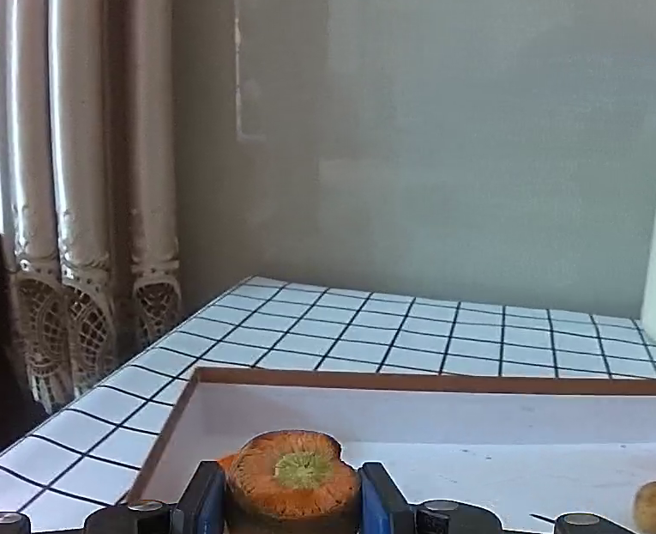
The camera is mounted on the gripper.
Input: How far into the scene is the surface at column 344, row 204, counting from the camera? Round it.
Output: 0.73 metres
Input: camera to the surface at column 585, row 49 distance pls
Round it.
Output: 0.62 metres
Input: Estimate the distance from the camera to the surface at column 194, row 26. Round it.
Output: 0.73 metres
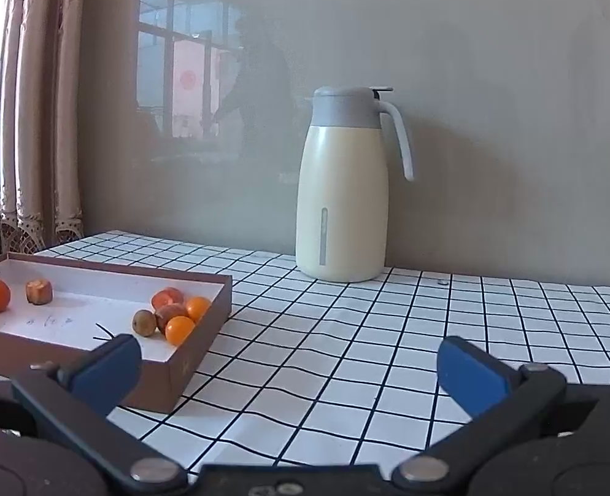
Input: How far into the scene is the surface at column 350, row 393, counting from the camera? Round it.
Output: 0.38 metres
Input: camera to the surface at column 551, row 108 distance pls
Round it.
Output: 0.62 metres
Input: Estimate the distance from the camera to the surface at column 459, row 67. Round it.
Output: 0.66 metres
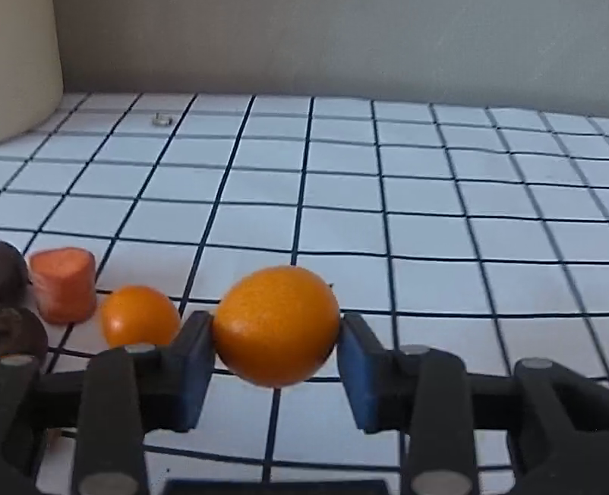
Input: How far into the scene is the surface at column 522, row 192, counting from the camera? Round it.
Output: 0.34 metres
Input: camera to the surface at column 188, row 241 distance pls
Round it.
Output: 0.29 metres
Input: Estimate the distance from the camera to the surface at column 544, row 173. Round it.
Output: 0.36 metres
